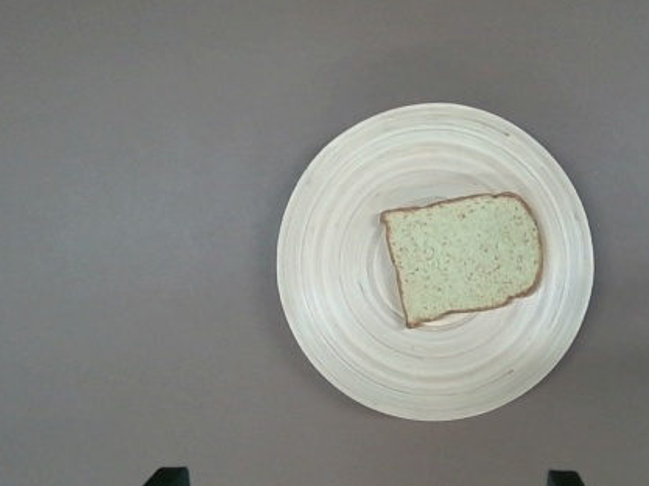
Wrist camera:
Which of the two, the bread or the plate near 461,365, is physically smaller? the bread
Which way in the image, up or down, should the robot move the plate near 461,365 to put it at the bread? up
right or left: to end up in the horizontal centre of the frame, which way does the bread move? left
